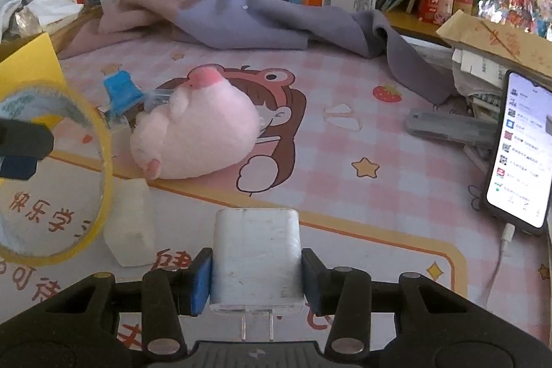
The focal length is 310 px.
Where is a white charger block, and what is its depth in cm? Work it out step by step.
Pixel: (256, 258)
Edge pixels: (256, 312), (259, 208)
Span in the image = sqrt((259 - 256)**2 + (312 - 208)**2) = 104 px
Physical span ~ 4.5 cm
Depth = focal length * physical span / span in the image = 310 * 4.5 / 104 = 13.4 cm
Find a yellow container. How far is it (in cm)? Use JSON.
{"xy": [14, 70], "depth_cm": 25.8}
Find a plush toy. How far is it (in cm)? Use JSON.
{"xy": [198, 129], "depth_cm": 22.3}
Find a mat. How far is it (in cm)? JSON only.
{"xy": [370, 196], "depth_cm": 24.5}
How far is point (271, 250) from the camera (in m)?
0.128
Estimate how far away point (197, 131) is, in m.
0.224
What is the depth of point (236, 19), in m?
0.405
